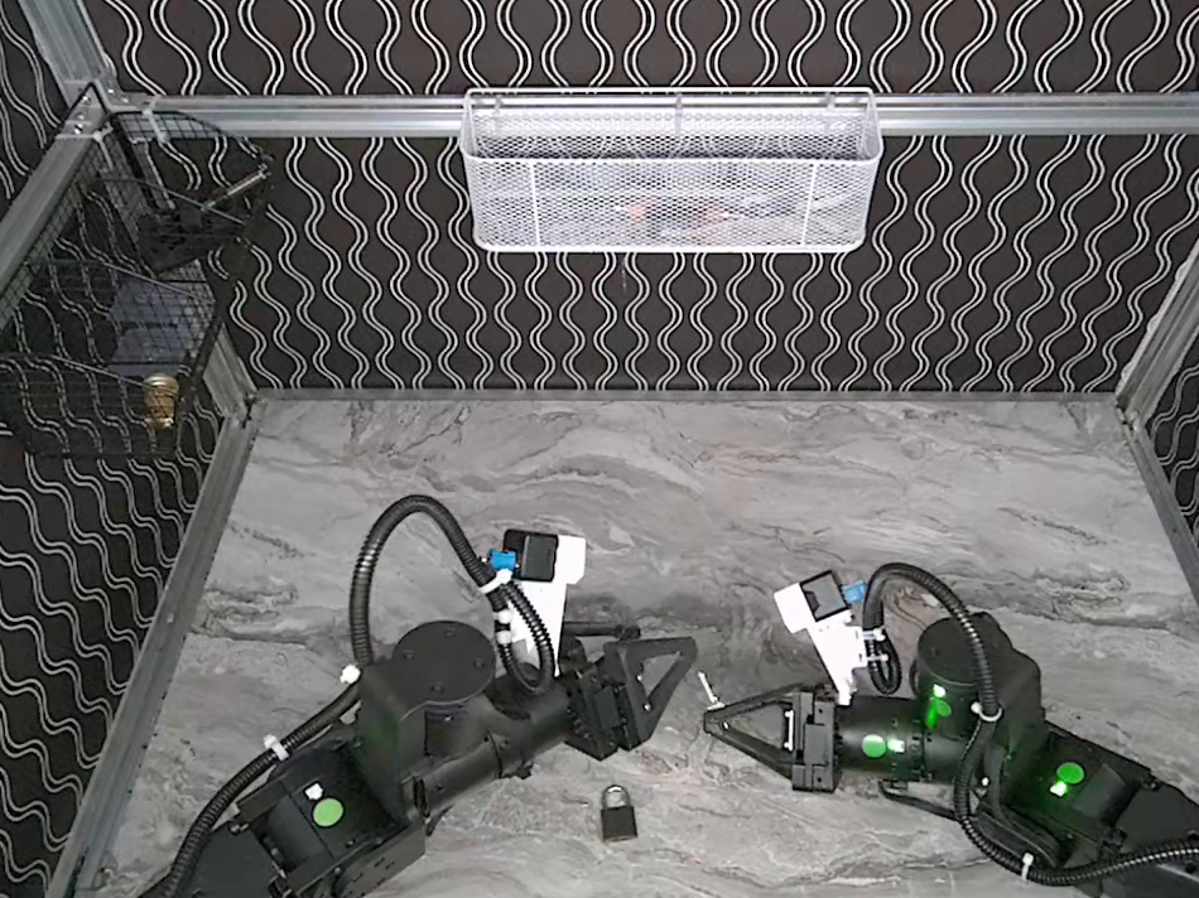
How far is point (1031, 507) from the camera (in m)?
1.12
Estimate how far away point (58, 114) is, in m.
0.90
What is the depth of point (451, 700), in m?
0.49
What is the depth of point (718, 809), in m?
0.90
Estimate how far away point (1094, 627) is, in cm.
101.3
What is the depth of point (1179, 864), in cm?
51.5
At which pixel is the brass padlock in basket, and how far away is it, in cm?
(158, 386), 82.6 cm
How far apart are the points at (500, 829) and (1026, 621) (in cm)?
59.4
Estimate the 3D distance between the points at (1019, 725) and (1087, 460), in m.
0.71
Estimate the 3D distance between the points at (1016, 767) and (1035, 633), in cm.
46.4
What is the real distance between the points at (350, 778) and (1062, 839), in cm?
41.4
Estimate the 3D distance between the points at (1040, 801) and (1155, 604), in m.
0.56
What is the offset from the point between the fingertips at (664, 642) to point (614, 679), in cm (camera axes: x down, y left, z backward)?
1.2, 3.4, 7.6
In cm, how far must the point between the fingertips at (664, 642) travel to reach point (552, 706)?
11.3
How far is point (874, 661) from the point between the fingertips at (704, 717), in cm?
13.0
